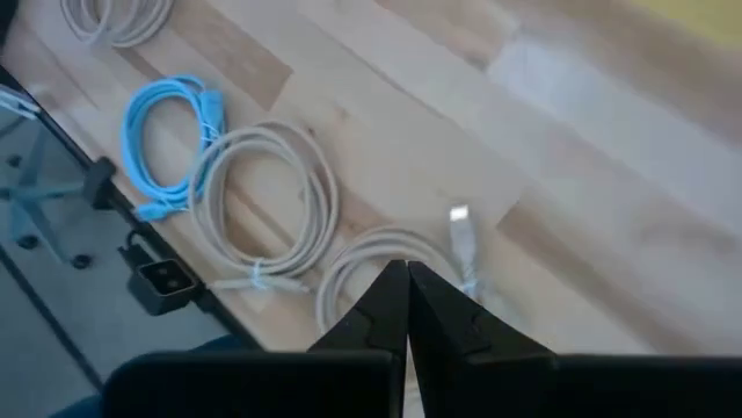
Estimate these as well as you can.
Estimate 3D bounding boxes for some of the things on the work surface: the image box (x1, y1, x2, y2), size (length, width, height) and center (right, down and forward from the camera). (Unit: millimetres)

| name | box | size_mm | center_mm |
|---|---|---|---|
| beige coiled cable | [188, 121, 339, 291] | [161, 154, 21] | [-109, -3, 356] |

